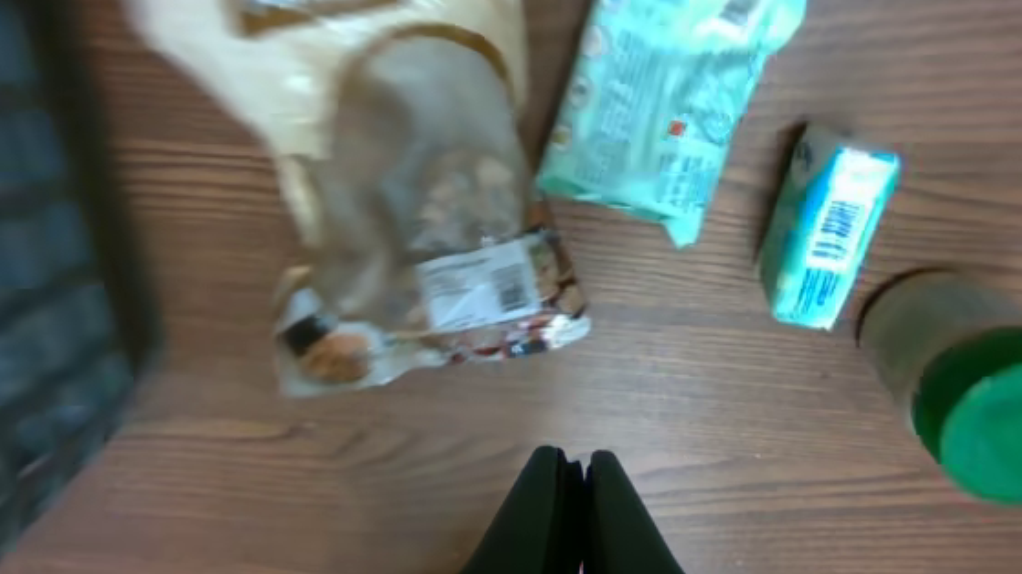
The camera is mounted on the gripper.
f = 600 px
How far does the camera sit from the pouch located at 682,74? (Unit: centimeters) Approx. 23.0 centimeters.
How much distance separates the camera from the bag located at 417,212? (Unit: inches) Approx. 9.7 inches.
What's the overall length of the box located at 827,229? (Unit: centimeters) Approx. 7.5 centimeters.
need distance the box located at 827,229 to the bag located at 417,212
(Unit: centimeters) Approx. 16.3 centimeters.
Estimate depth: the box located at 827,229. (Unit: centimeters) Approx. 22.5 centimeters.
